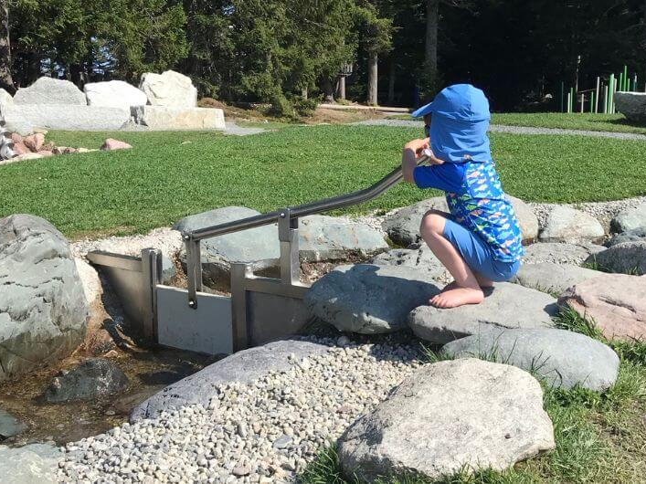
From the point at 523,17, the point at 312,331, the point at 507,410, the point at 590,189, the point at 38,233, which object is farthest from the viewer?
the point at 523,17

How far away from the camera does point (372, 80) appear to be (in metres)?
33.3

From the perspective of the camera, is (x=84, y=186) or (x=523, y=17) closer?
(x=84, y=186)

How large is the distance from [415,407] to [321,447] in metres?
0.47

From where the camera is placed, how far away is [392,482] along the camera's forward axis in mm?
2931

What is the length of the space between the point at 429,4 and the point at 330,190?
2326 centimetres

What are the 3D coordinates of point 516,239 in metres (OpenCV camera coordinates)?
(1.04, -0.01, 4.34)

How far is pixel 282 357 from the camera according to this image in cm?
444

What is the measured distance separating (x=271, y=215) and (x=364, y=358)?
1373mm

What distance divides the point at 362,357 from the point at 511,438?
1.38 m

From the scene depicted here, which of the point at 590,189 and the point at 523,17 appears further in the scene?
the point at 523,17

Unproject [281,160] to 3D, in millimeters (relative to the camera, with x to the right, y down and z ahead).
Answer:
(-651, -1295, 12783)

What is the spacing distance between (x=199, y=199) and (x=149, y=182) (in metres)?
1.54

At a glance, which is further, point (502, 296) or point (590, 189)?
point (590, 189)

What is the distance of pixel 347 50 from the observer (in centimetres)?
2773

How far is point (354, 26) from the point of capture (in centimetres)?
3086

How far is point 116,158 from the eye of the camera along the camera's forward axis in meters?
13.1

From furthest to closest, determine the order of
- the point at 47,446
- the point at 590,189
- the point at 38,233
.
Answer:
the point at 590,189, the point at 38,233, the point at 47,446

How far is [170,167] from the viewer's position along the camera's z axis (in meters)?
12.0

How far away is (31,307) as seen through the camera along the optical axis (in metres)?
5.92

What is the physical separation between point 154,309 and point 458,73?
30.0m

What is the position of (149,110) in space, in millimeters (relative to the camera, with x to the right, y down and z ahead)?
(-4138, -3125, 19207)

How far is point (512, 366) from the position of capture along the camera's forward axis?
3.45 metres
